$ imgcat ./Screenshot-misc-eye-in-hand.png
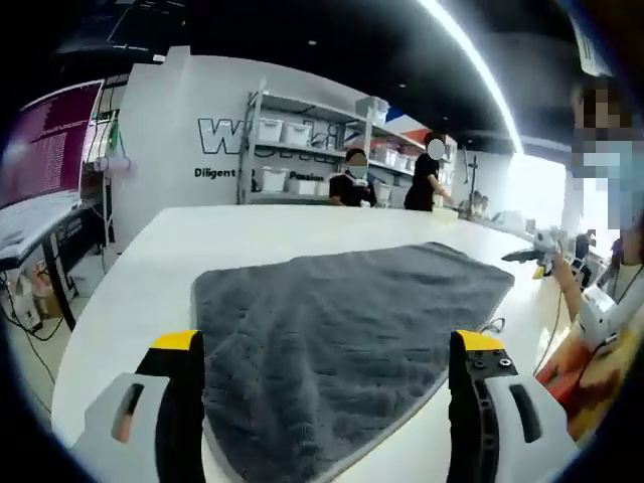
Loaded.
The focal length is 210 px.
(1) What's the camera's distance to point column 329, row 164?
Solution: 3.15 metres or so.
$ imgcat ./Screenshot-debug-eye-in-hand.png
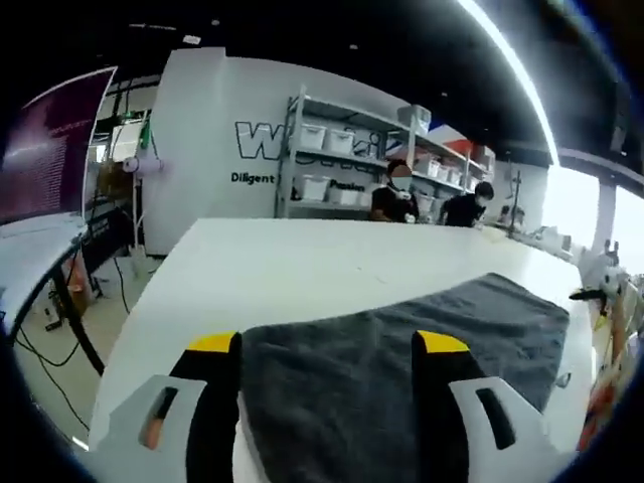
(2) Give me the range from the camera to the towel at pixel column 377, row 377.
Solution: The depth is 0.19 metres.
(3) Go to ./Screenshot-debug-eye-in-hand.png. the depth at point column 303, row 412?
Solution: Its depth is about 0.14 metres.
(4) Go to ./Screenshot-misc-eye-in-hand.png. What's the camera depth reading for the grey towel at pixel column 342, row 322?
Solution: Maybe 0.24 metres.
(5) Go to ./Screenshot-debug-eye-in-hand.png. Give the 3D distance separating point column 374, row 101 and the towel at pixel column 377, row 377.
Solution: approx 3.42 metres
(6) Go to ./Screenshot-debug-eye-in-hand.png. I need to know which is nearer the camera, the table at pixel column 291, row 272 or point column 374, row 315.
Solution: point column 374, row 315
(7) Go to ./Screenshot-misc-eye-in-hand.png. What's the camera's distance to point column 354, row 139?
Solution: It's 3.22 metres away.
